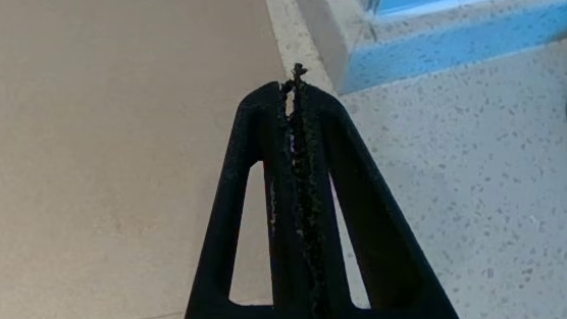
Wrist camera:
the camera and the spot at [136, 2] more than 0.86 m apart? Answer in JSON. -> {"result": false}
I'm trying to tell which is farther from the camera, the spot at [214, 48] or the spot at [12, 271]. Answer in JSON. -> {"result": "spot at [214, 48]"}
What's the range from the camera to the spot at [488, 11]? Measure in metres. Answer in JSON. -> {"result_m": 0.350}
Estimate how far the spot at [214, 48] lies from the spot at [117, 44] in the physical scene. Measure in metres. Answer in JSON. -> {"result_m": 0.055}
